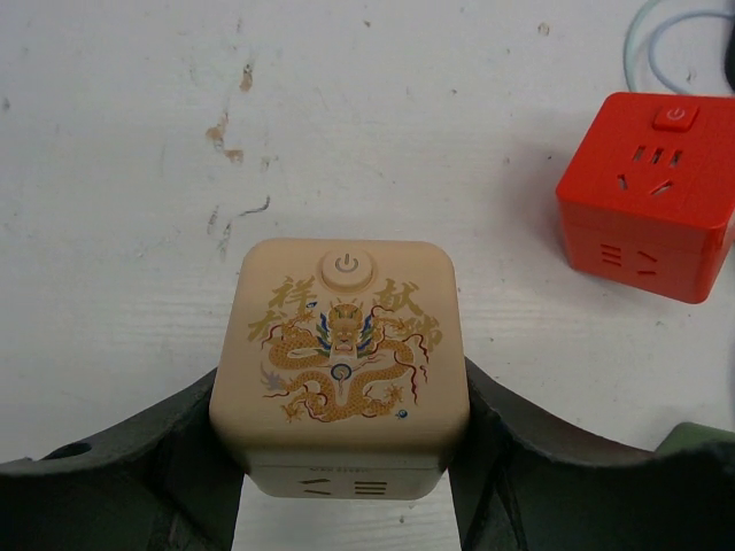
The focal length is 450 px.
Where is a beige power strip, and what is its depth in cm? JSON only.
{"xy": [340, 401], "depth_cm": 9.3}
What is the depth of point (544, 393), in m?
0.210
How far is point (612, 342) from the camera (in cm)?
21.8
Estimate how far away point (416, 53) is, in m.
0.229
